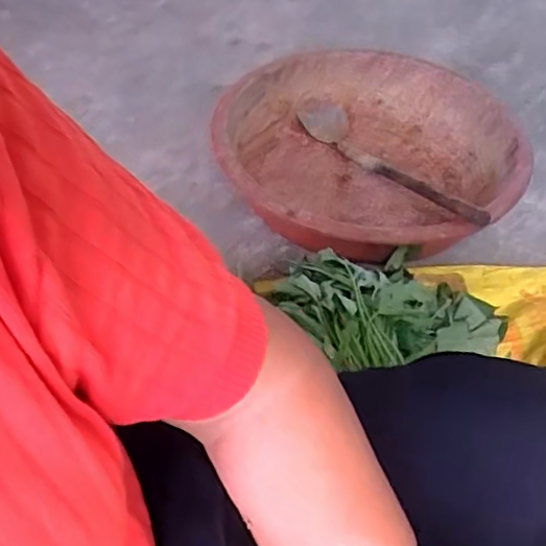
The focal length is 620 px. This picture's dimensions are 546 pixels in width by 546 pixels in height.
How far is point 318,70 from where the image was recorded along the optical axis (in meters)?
1.379

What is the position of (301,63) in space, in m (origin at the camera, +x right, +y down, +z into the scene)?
(0.063, -0.467, 1.374)

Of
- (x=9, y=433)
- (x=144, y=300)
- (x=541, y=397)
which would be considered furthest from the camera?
(x=541, y=397)

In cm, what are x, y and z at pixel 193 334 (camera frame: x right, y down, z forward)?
(-3.6, 2.8, 28.1)

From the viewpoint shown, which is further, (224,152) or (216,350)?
(224,152)

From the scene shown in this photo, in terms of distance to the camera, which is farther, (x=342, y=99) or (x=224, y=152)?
(x=342, y=99)

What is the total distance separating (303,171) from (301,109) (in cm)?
19.9

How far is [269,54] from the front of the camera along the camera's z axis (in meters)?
1.519

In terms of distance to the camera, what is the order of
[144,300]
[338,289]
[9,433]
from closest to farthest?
[9,433] → [144,300] → [338,289]

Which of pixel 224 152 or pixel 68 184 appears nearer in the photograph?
pixel 68 184

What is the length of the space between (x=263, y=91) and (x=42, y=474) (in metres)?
1.172

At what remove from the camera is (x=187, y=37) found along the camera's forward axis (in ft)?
5.075

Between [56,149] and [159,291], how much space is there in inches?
2.92

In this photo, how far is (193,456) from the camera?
14.69 inches

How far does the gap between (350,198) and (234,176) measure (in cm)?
28.3

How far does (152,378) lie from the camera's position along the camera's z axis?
0.273 metres

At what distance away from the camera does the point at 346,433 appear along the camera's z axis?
1.144 ft

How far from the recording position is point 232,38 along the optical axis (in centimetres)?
154.4

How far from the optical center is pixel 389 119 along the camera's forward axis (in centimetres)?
142.4

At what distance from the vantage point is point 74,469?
0.232m

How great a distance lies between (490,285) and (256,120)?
2.019ft

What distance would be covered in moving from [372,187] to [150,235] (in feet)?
3.496

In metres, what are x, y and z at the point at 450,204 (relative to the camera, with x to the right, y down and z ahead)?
(0.302, -0.118, 1.061)
